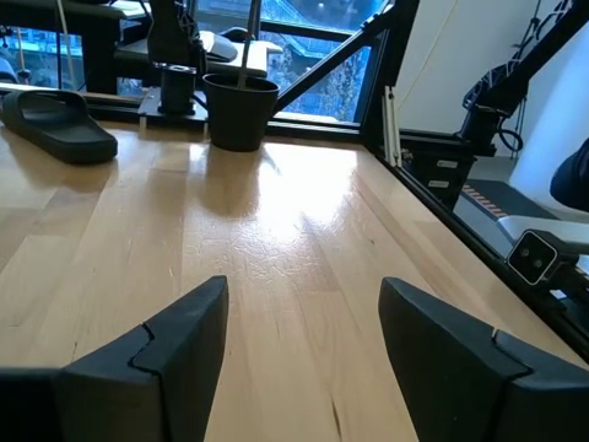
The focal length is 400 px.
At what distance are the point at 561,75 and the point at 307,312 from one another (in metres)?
3.499

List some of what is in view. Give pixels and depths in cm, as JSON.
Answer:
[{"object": "loose black slide", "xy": [57, 123], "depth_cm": 53.5}, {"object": "dark pot", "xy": [241, 112], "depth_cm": 59.8}]

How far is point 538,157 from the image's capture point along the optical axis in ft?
10.326

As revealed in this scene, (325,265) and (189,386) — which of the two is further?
(325,265)

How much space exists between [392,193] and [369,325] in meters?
0.306

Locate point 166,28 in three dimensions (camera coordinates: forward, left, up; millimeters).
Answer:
(582, 192, 288)

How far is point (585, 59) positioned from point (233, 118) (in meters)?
3.235

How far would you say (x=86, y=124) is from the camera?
55.0cm

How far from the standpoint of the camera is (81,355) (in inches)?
9.74

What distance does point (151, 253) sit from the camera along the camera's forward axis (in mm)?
358

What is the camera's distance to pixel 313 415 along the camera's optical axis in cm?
24.5

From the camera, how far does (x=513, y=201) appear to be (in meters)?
3.041

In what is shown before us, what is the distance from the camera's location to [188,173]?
0.528 meters

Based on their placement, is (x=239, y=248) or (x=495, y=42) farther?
(x=495, y=42)

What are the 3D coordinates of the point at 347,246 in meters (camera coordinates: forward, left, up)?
(0.437, -0.057, -0.027)

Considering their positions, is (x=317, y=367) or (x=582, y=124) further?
(x=582, y=124)

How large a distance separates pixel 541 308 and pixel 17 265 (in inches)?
18.67

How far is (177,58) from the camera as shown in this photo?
61.5cm
